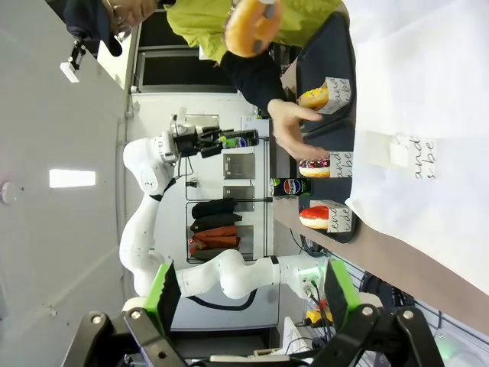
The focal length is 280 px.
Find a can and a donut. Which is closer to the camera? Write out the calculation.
Can: pixel (296, 190), depth ~ 74.9 cm
Donut: pixel (315, 217), depth ~ 56.1 cm
Compare the depths: 56.1 < 74.9
Closer: donut
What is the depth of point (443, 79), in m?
0.259
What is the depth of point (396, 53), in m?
0.338
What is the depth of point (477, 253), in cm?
22.7
